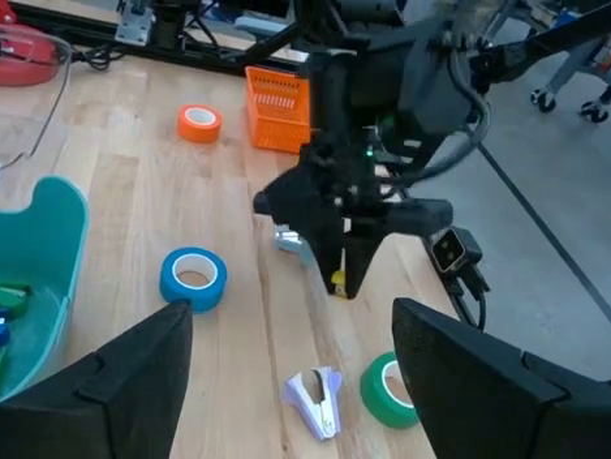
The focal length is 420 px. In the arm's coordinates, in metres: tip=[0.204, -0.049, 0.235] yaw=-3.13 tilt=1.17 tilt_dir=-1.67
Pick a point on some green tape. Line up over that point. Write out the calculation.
Green tape: pixel (391, 390)
Going straight down, the gripper lands: below the picture
Error right in the picture ≈ 0.166 m
Error up in the picture ≈ 0.103 m
Picture right, in the arm's axes = (cos(yaw), sin(yaw)) = (cos(-3.13), sin(-3.13)) = (-1.000, -0.012)
Picture up, in the arm's axes = (-sin(yaw), cos(yaw)) = (0.012, -1.000)
Move = error right × picture right + error up × picture up = 0.166 × (-1.000, -0.012) + 0.103 × (0.012, -1.000) = (-0.165, -0.105) m
Goal = tip + move = (0.204, -0.049) + (-0.165, -0.105) = (0.039, -0.154) m
Length of the move = √((-0.165)² + (-0.105)²) = 0.196 m
Already lined up (within 0.02 m)? 0.196 ≥ 0.02, so no
